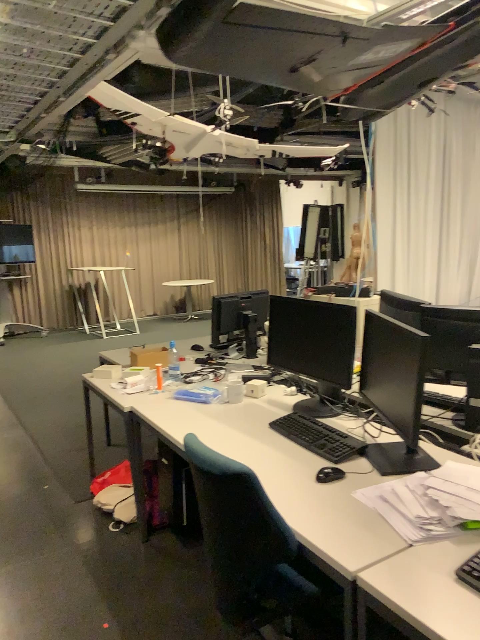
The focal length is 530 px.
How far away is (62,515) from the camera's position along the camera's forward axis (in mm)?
3037

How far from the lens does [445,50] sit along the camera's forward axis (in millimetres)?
1453

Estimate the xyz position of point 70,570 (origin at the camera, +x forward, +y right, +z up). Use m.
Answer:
(2.52, -0.80, -1.22)

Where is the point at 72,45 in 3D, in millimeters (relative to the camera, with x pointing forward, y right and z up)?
(1643, -515, 829)

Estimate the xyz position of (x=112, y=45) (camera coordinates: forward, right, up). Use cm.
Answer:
(162, -38, 82)

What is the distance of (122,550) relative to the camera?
2670mm

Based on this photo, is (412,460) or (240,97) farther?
(240,97)

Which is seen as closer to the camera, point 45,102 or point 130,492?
point 45,102

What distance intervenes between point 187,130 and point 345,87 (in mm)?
1528

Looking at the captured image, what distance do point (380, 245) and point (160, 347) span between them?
2.30m

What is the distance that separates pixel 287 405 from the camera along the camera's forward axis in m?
2.54

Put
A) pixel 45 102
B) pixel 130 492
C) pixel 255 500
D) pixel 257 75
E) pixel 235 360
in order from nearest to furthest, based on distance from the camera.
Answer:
pixel 257 75 < pixel 255 500 < pixel 45 102 < pixel 130 492 < pixel 235 360

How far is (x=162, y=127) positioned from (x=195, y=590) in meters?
2.31

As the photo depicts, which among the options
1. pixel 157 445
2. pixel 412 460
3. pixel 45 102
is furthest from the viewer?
pixel 157 445

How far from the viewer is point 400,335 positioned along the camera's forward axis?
1.75m

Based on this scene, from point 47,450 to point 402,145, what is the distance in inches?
150

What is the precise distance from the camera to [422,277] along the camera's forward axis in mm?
4785

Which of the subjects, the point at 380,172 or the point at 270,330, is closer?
the point at 270,330

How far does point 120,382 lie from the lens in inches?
119

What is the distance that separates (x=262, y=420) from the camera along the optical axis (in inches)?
93.7

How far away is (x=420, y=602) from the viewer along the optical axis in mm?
1182

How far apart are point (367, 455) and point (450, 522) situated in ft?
1.63

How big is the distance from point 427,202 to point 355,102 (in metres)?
3.21
